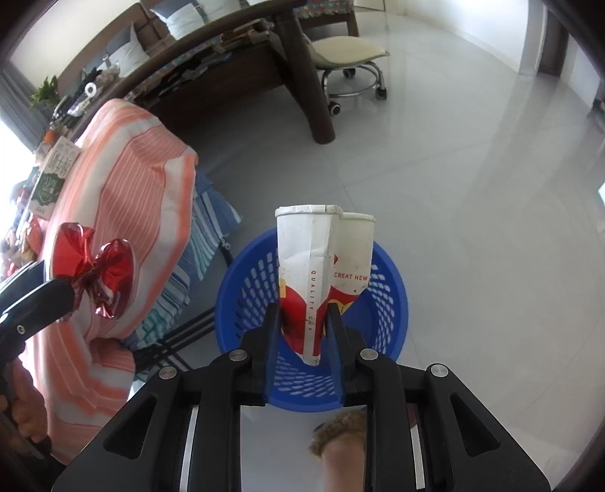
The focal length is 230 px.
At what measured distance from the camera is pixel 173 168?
25.8cm

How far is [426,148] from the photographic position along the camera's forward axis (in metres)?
0.596

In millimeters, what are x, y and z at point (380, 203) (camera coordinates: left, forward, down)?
(-204, 564, -119)

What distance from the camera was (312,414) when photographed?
0.427m

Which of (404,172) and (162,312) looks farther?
(404,172)

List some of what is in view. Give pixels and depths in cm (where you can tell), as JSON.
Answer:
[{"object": "blue basket", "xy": [393, 303], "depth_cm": 27.4}, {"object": "crumpled red foil wrapper", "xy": [93, 271]}, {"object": "flattened paper cup", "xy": [310, 273], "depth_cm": 10.7}]

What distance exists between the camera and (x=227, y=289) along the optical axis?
30.7 cm

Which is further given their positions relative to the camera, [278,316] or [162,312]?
[162,312]

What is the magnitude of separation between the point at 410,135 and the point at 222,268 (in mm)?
695

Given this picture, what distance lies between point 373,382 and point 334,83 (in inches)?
41.20

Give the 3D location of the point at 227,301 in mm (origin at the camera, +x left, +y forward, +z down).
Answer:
(101, 306, 70)

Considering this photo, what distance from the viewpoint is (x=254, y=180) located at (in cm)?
68.2

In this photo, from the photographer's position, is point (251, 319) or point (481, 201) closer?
point (251, 319)

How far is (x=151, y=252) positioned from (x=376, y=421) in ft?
0.810

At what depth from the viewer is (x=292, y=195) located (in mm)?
630

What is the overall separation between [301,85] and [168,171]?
17.58 inches

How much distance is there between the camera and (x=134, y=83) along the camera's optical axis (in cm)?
30.5

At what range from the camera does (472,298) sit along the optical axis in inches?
16.95
